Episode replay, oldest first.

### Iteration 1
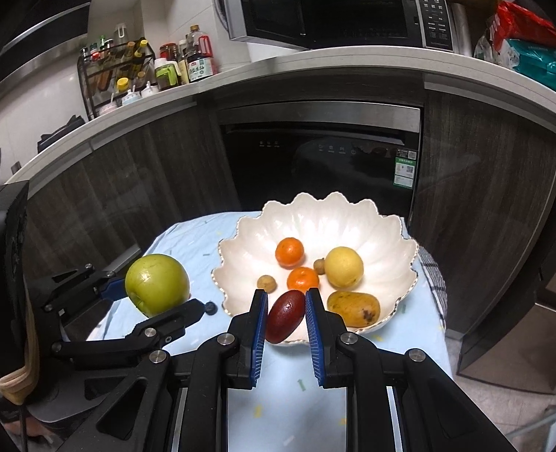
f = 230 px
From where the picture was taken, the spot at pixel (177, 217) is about 70.2 cm away.
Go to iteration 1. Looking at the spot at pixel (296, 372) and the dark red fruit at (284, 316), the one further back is the spot at pixel (296, 372).

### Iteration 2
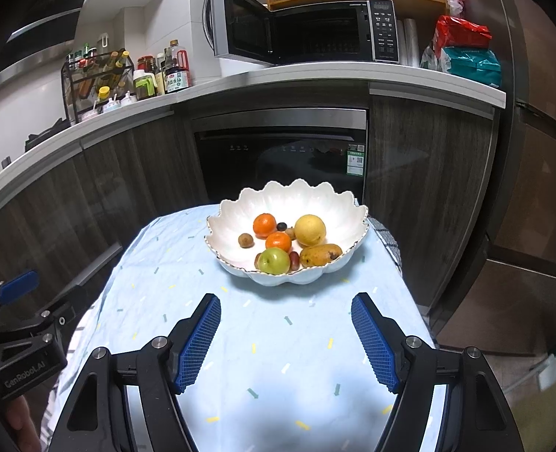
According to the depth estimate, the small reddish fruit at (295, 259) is 36.0 cm from the camera.
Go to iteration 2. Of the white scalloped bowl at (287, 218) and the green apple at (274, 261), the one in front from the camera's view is the green apple.
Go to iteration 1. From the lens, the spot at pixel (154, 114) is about 52.9 cm away.
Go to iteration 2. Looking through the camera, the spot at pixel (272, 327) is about 28.3 cm away.
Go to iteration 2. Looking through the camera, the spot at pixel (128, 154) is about 57.1 cm away.
